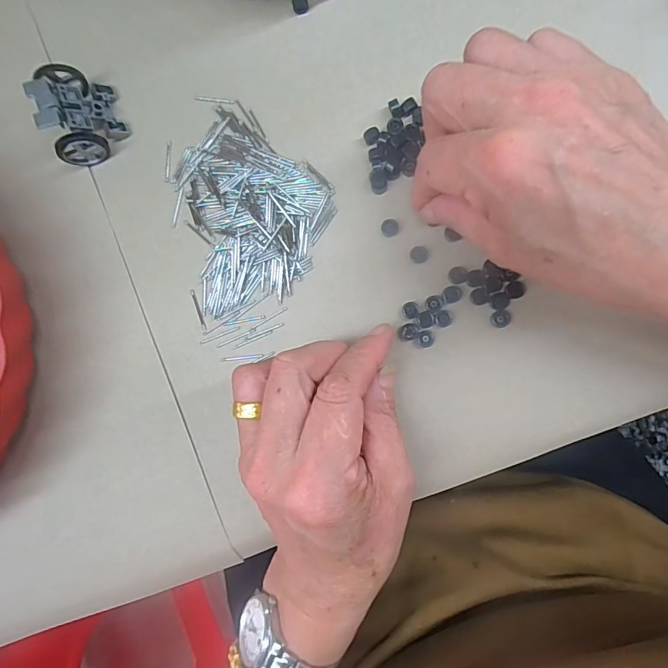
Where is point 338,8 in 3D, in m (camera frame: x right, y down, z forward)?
(0.003, -0.187, 0.248)

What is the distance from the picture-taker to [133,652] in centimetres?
107.7

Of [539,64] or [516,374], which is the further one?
[516,374]

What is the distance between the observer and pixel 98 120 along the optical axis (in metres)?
0.25

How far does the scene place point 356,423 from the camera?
0.18 meters

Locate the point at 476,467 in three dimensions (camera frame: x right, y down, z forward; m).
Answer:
(0.077, 0.073, 0.235)

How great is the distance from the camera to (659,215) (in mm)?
146

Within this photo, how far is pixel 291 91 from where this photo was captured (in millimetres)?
250

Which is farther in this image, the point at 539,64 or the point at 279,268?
the point at 279,268

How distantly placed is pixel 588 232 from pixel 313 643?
209mm

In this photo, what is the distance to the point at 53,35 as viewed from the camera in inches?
10.60

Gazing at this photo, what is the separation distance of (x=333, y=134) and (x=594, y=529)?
265 mm

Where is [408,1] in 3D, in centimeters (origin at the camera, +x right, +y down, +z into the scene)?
(4.2, -18.6, 24.2)

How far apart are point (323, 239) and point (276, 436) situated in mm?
119

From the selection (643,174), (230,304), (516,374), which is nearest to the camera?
(643,174)

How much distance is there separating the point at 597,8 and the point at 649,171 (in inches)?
5.70

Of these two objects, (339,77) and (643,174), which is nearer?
(643,174)

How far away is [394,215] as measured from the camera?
23.9cm

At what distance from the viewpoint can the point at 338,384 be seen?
178 millimetres

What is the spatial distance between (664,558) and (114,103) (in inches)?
16.17

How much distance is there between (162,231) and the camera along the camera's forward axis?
0.848 ft

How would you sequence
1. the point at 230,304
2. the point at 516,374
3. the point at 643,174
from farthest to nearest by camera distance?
the point at 230,304 → the point at 516,374 → the point at 643,174

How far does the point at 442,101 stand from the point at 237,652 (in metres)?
0.27
